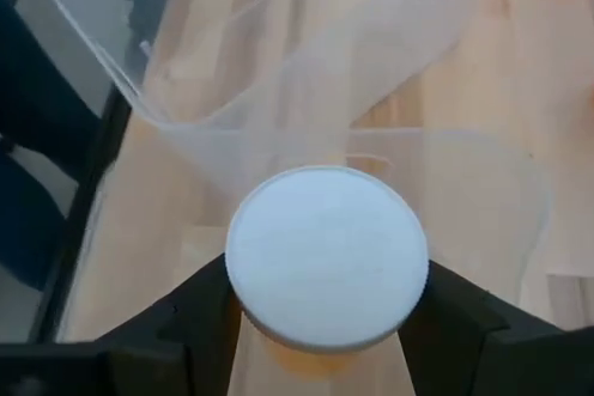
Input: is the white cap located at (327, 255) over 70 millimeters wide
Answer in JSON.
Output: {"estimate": false}
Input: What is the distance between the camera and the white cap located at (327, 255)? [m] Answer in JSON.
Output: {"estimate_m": 0.080}
